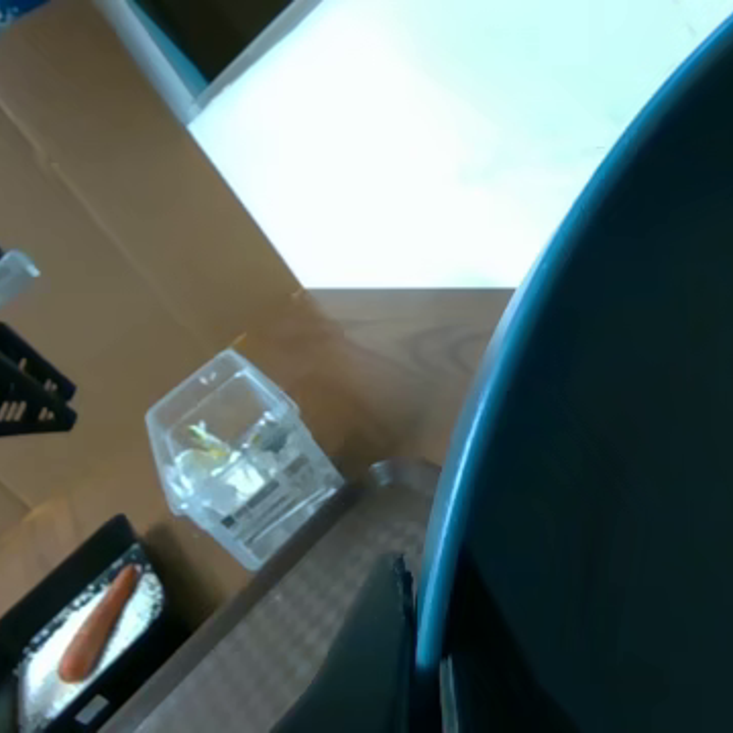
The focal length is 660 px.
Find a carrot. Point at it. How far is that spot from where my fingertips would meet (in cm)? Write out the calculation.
Where the fingertips would meet: at (401, 606), depth ≈ 9.5 cm
Carrot: at (86, 648), depth ≈ 60.0 cm
Ahead = object depth - fingertip depth = 60.0 - 9.5 = 50.5 cm
Right of the fingertips ≈ -28.9 cm
Down from the fingertips ≈ 22.6 cm
Straight-line distance = √(ahead² + right² + down²) = √(50.5² + (-28.9)² + 22.6²) = 62.4 cm
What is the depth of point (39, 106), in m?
1.012
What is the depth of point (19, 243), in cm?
101.5
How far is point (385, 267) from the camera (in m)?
0.951
